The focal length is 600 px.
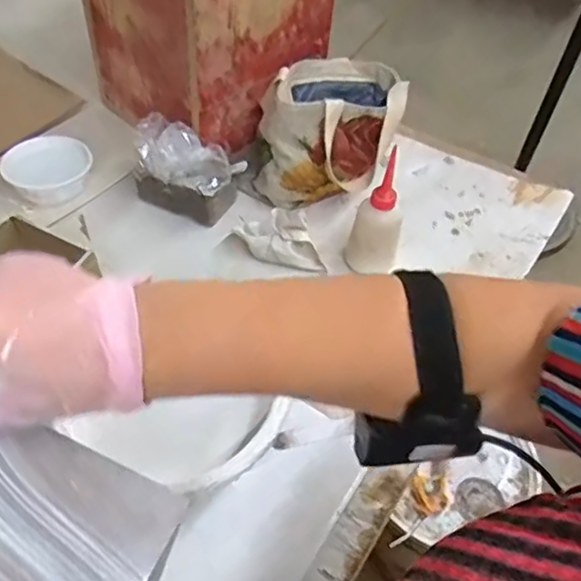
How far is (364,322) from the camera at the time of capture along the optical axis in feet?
0.936

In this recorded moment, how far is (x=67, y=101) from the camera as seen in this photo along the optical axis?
92.1 centimetres

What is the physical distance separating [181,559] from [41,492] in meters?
0.295

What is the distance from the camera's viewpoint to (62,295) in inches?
10.72

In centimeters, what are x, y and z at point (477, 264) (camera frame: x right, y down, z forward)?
(24.0, -3.3, 77.5)

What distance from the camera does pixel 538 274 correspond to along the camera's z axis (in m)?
1.954

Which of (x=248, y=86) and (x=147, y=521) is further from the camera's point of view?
(x=248, y=86)

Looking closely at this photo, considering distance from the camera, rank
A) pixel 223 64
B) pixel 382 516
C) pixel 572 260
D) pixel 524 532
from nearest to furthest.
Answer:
pixel 524 532, pixel 382 516, pixel 223 64, pixel 572 260

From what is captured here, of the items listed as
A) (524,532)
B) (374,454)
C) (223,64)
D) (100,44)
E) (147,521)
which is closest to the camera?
(524,532)

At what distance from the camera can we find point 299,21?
822mm

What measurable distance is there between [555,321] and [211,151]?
62.1 cm

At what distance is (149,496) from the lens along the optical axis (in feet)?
0.960

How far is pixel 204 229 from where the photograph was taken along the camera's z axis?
81.3 centimetres

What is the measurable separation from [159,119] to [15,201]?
23.2 centimetres

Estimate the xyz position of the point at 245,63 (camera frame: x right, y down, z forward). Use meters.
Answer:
(-0.059, -0.299, 0.796)

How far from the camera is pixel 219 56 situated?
75.2cm

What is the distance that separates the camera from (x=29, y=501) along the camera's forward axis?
27.5cm

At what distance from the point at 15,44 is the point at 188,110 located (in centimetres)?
65.3

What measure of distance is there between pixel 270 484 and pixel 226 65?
51.2 centimetres

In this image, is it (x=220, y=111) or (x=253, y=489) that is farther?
(x=220, y=111)

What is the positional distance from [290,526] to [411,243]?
1.442ft

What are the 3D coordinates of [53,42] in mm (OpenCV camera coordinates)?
(-502, -525, 1279)

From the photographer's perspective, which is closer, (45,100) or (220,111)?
(220,111)
